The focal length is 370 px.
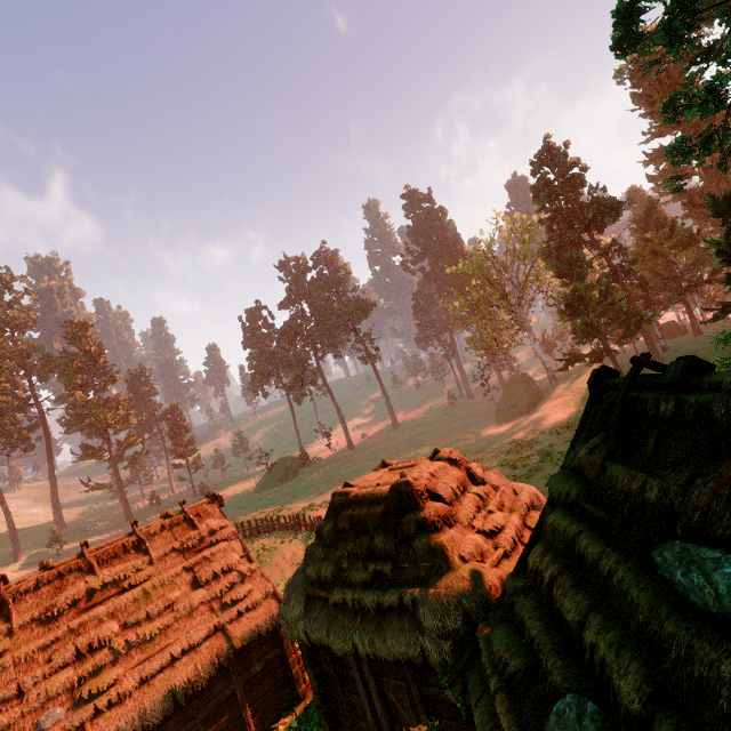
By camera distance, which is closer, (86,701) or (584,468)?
(584,468)

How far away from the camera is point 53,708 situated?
1025 centimetres

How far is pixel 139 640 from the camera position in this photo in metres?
12.1

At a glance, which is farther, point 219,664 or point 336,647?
point 219,664

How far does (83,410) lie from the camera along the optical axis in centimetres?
5562

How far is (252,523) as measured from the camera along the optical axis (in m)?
32.3

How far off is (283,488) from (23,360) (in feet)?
150

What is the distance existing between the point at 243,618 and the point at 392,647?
7.85 meters

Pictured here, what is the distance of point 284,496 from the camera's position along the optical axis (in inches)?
1772

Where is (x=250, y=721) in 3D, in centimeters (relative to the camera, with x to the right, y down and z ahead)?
(-395, 1225, 1259)

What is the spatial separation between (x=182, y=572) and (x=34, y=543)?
58721 mm

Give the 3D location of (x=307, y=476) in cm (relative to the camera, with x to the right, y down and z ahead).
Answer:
(-820, 1582, 5194)

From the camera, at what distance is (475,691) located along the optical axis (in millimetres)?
6332

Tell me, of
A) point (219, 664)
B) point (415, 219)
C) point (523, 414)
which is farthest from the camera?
point (415, 219)

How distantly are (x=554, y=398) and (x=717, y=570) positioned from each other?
44.1m

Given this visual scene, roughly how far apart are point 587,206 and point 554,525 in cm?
4074

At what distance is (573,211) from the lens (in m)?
37.8

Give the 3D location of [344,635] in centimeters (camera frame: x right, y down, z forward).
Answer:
(-52, 670, 906)

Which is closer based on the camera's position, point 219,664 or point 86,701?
point 86,701

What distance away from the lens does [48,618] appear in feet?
39.5

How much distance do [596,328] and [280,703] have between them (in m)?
32.4

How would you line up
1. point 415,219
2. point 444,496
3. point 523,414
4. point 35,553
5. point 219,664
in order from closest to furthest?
1. point 444,496
2. point 219,664
3. point 523,414
4. point 35,553
5. point 415,219

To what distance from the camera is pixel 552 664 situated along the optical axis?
15.6 ft
